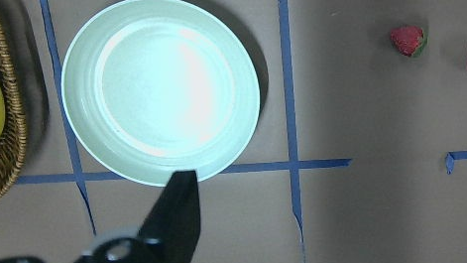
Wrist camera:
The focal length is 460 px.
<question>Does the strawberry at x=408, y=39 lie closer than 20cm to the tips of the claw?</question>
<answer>No</answer>
